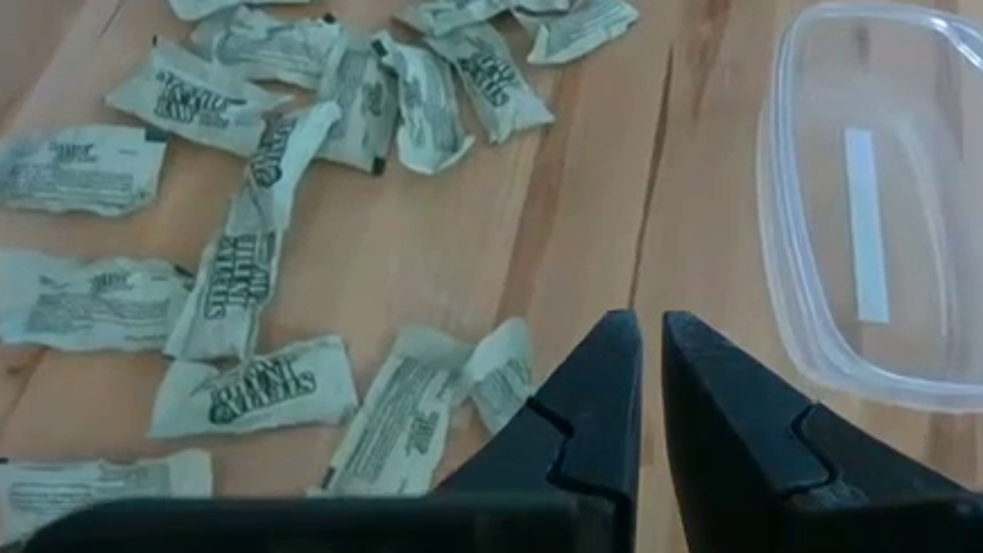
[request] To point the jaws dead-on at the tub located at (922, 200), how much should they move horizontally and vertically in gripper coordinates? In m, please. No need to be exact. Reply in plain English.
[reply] It's 0.12 meters to the right and 0.04 meters down in the gripper's frame.
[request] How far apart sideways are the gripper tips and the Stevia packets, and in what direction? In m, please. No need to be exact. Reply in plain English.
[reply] I'd say 0.11 meters to the left.
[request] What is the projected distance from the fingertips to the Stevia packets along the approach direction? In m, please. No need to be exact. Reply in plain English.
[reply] About 0.18 meters.
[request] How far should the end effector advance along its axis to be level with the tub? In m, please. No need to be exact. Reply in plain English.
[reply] 0.18 meters from the fingertips.
